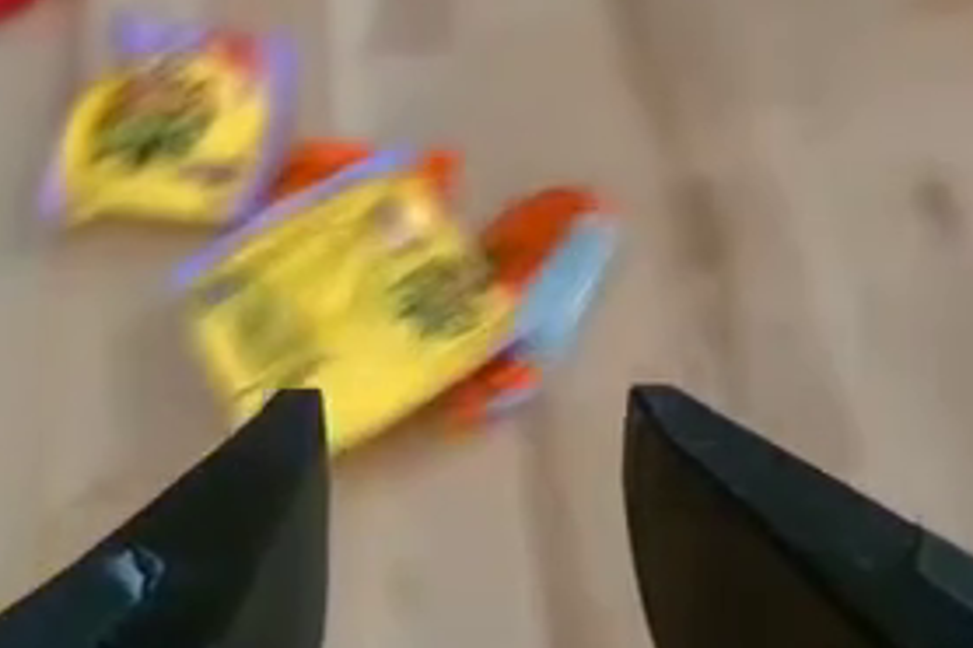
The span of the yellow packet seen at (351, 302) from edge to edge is 8 cm.
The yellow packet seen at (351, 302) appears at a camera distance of 30 cm.
